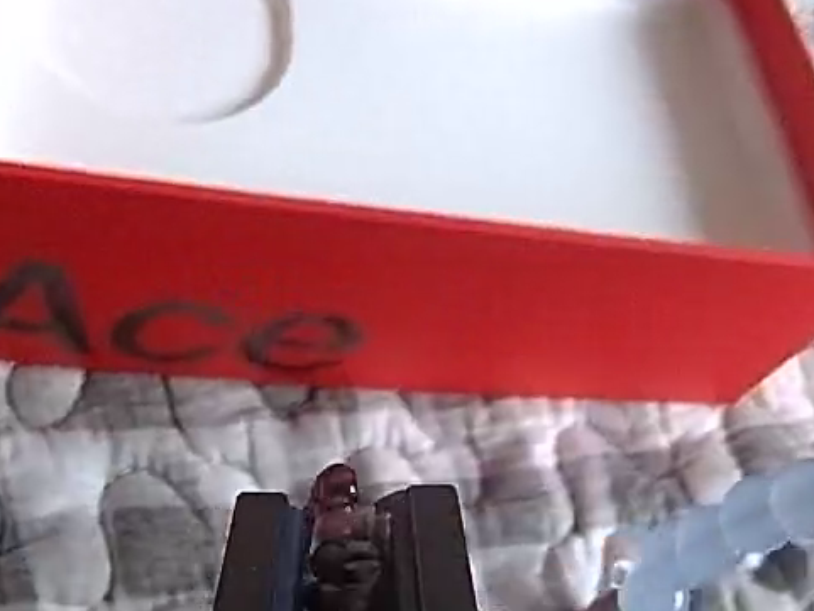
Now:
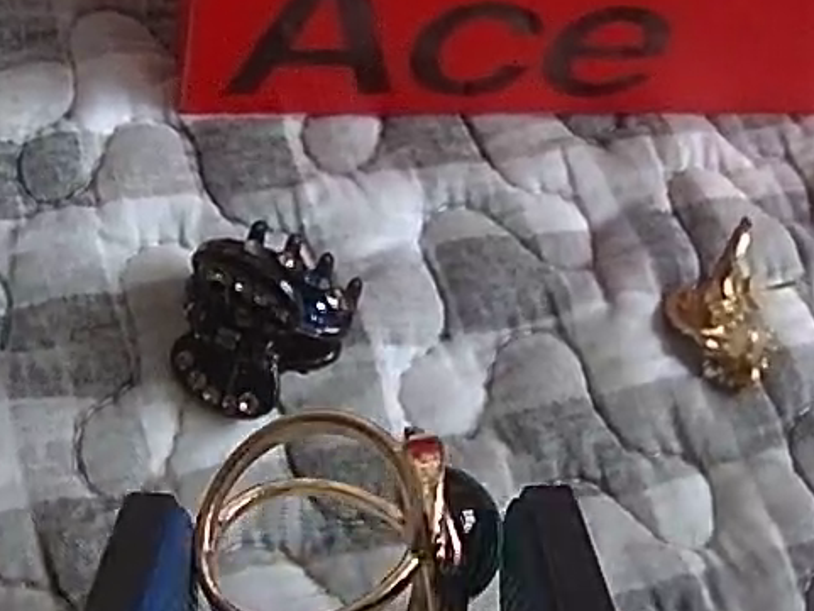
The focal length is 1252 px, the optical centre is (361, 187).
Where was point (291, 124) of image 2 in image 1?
[0, 372]
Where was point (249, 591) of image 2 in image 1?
out of view
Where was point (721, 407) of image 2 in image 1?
out of view
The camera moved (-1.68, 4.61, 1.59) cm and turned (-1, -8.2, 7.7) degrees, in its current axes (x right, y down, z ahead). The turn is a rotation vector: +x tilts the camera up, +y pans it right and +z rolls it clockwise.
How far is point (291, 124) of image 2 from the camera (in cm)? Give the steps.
Same point in image 1: (0, 372)
Lens distortion: too large to triangulate
Depth by eye ≈ 20.7 cm
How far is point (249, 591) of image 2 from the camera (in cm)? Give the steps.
Same point in image 1: out of view, so can't triangulate
Depth by eye ≈ 15.4 cm
